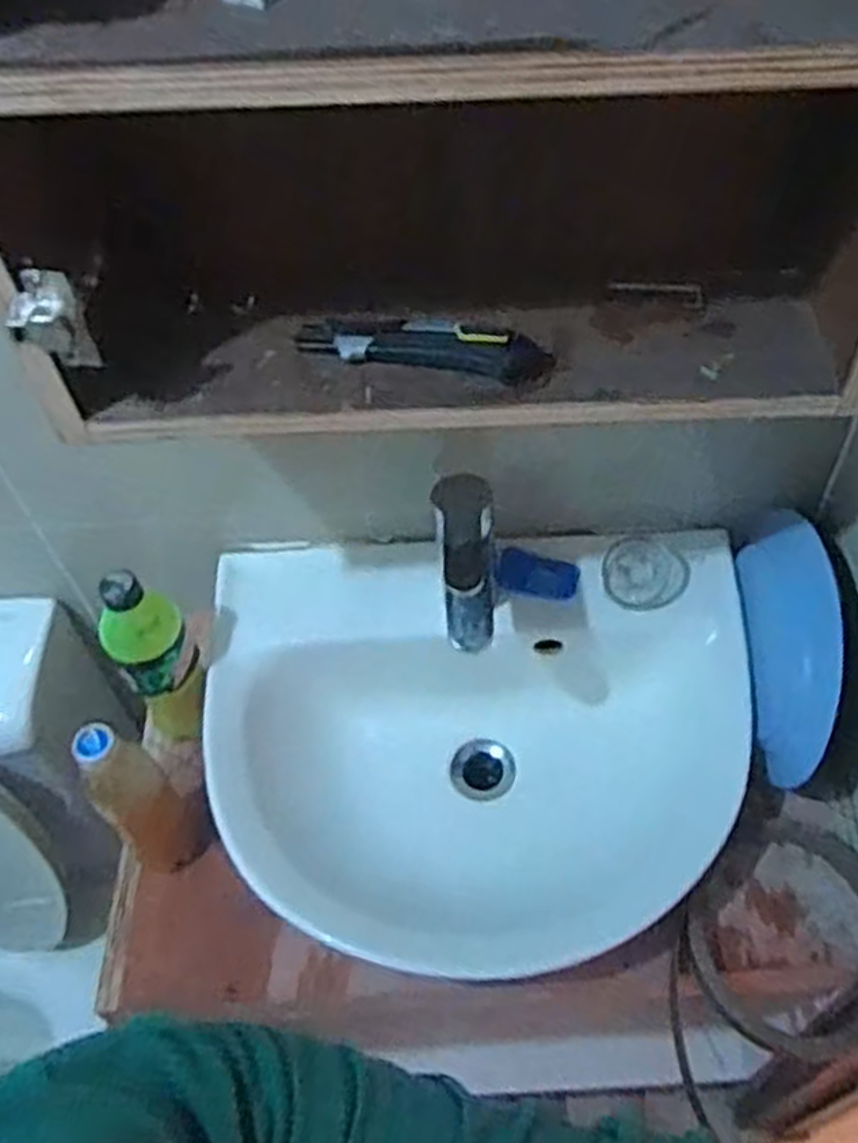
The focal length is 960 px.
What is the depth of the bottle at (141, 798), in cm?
76.6
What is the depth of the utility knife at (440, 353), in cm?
60.1
